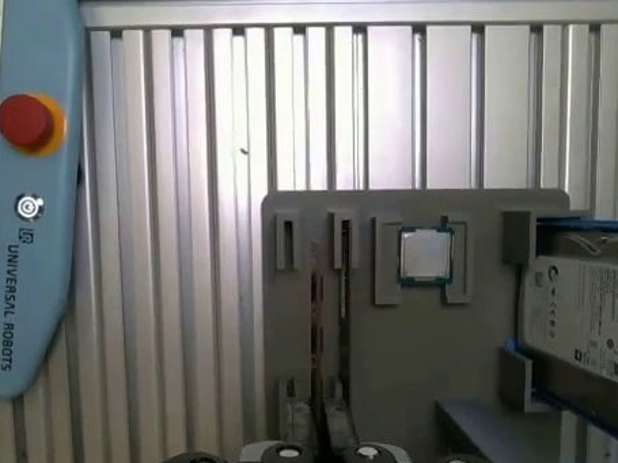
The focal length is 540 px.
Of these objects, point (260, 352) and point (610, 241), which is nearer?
point (610, 241)

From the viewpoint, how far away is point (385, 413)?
0.363 m

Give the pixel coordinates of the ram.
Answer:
(317, 344)

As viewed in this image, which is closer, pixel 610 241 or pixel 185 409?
pixel 610 241

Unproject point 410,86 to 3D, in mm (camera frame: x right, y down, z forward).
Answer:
(67, -96, 367)

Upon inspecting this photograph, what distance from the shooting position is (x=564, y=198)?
0.373 meters

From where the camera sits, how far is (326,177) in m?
0.364

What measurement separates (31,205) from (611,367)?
0.332m

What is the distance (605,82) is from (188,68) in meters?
0.279

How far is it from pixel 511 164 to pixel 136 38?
0.263 m

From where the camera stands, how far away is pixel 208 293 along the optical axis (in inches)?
14.14

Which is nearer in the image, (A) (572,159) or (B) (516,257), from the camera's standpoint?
(B) (516,257)

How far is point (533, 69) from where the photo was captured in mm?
376

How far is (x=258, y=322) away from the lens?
14.25 inches

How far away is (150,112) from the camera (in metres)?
0.354

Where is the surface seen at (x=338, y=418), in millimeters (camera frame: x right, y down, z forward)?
(8, 50, 140)

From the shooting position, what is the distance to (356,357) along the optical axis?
361 millimetres

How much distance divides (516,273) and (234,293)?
0.191 metres
